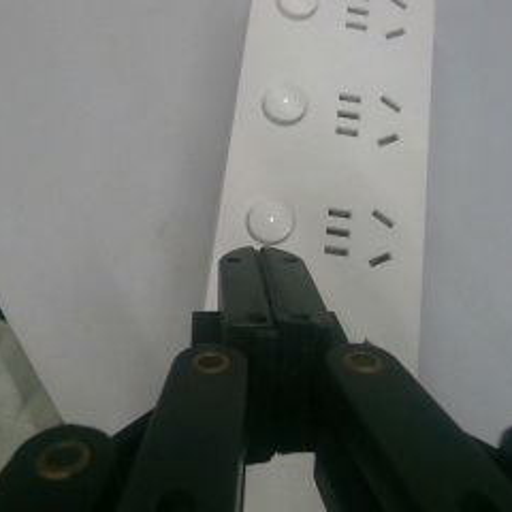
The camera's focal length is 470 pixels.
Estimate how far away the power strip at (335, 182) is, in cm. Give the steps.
True span ≈ 6.7 cm
Edge pixels: (224, 178), (426, 187)
Apparent span = √((426 - 224)² + (187 - 178)²) = 202 px
Distance from the camera = focal length · true span / apparent span = 470 · 6.7 / 202 = 15.6 cm
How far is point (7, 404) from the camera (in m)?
0.18
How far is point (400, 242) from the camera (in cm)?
14.8
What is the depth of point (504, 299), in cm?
17.9
